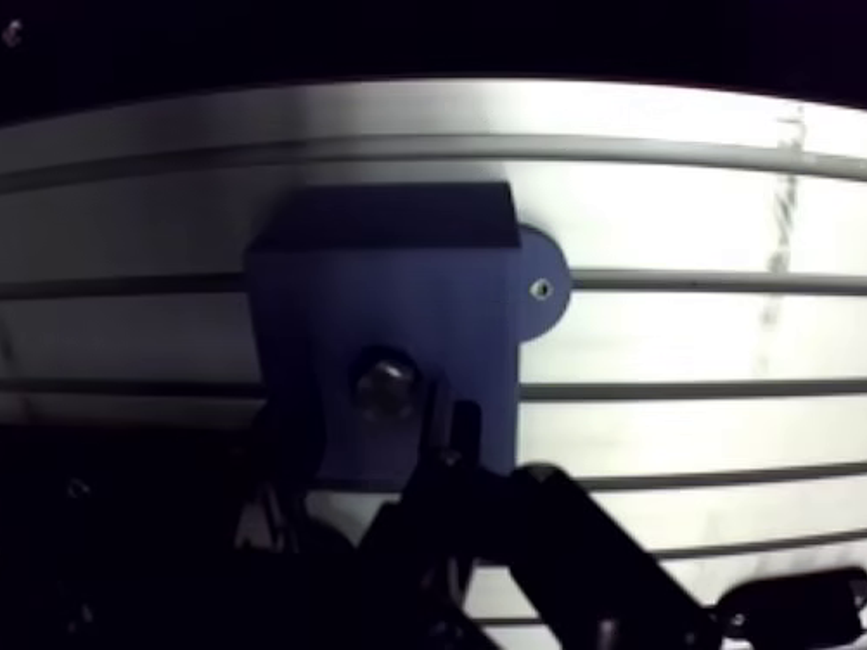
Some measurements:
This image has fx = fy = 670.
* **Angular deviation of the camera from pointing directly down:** 27°
